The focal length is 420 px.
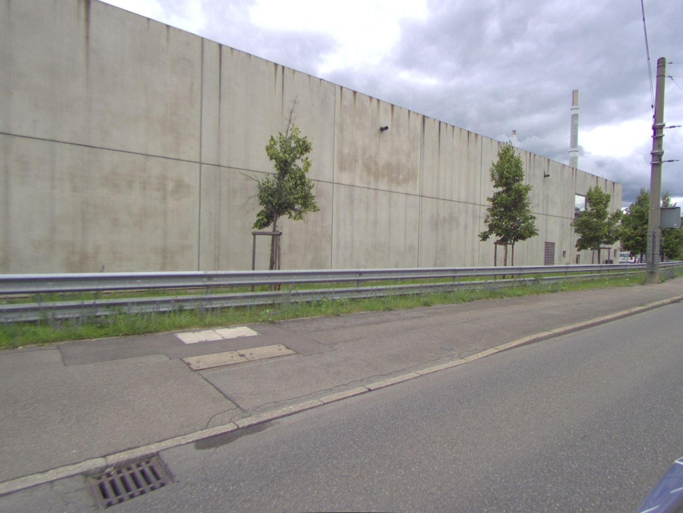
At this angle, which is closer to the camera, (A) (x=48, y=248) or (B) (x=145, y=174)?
(A) (x=48, y=248)

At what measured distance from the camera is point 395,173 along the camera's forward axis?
18.4m

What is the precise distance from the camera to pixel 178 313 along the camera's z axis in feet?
25.3

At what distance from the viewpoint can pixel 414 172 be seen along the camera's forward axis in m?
19.2

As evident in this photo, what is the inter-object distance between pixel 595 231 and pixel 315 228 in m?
18.2

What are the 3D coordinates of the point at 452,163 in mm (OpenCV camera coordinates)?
(5547, -4455, 21103)

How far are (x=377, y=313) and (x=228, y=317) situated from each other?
3251 millimetres

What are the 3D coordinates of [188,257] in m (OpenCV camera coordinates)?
(-4.56, 0.03, 12.74)

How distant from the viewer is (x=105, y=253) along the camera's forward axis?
11.4 metres

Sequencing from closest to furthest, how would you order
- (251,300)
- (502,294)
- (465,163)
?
(251,300), (502,294), (465,163)

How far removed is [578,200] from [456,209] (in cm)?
1544

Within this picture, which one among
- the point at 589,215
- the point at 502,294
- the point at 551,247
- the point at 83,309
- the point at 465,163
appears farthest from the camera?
the point at 551,247

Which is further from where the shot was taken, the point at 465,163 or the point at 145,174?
the point at 465,163

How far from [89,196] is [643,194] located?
36.9 meters

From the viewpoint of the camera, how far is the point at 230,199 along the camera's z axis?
44.4 feet

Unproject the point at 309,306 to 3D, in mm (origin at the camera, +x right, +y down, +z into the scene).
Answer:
(-711, 1061, 9461)

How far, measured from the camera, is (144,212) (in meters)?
11.9

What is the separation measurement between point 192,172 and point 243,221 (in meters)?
2.12

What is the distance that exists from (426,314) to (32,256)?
945 cm

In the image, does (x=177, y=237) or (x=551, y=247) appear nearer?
(x=177, y=237)

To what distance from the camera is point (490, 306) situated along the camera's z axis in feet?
35.8

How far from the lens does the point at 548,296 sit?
13.5 m

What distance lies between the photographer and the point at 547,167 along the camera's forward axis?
27899 mm
